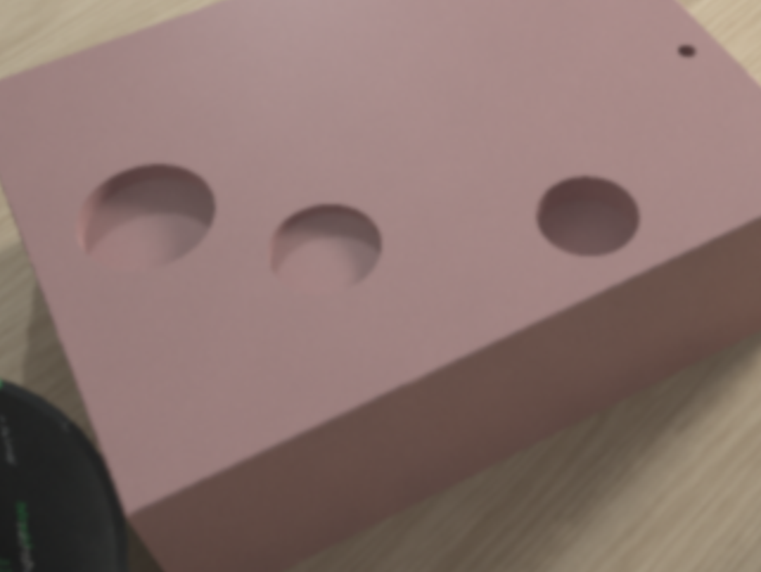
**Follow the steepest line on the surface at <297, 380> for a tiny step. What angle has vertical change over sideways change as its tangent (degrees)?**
Approx. 0 deg

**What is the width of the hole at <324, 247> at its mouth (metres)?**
Approx. 0.028 metres

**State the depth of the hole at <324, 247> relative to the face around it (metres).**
Approx. 0.004 metres

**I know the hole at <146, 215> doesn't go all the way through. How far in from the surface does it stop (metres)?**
Approx. 0.006 metres

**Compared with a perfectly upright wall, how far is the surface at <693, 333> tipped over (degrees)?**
Approx. 0 deg

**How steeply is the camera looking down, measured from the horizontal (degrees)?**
Approx. 54 deg

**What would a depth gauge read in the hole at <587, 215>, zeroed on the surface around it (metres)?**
Approx. 0.009 metres

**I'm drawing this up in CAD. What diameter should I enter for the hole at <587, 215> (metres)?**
Approx. 0.026 metres

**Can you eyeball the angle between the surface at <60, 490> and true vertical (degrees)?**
Approx. 27 deg

